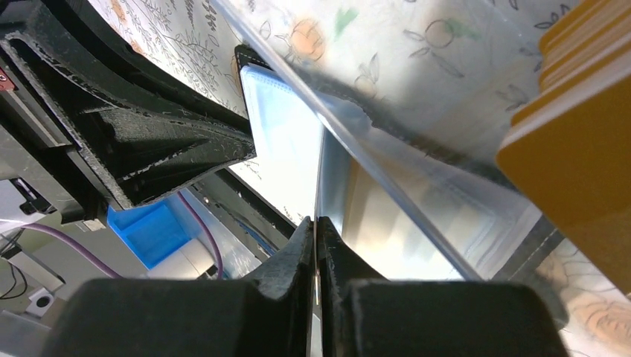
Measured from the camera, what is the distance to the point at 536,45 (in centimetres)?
7.8

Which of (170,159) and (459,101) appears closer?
(459,101)

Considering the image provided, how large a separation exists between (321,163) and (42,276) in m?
0.885

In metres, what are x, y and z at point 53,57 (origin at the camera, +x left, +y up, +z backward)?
(0.092, 0.043, -0.110)

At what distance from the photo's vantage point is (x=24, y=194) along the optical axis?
0.329m

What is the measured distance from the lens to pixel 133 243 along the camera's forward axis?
69.3 centimetres

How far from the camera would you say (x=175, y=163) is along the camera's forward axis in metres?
0.180

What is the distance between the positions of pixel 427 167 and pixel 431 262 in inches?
2.16

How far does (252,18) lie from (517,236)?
0.142m

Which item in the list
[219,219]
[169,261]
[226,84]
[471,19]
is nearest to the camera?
[471,19]

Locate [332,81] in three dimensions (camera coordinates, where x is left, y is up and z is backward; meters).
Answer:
(-0.006, 0.042, -0.135)

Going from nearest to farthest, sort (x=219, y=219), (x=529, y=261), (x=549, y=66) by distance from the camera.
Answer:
(x=549, y=66) → (x=529, y=261) → (x=219, y=219)

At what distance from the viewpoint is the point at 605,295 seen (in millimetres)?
103

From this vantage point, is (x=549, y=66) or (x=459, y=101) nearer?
(x=549, y=66)

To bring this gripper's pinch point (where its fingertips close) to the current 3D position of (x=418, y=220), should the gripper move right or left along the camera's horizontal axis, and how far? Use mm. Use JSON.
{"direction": "right", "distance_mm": 46}

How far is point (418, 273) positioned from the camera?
0.543 ft

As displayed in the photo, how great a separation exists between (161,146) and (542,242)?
0.174 metres

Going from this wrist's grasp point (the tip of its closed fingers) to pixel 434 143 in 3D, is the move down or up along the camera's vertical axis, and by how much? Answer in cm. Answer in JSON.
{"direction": "up", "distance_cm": 3.2}

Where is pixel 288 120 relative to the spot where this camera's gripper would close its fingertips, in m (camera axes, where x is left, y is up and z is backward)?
(0.014, 0.050, -0.013)

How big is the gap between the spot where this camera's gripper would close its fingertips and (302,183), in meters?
0.055

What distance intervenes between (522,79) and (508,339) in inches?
3.05

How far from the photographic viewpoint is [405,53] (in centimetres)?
10.3

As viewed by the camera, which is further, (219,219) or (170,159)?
(219,219)

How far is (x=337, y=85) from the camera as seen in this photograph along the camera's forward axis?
13.4 cm

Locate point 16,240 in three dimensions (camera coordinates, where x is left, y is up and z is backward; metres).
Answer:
(0.642, -0.124, -0.678)

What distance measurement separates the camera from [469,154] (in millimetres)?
108
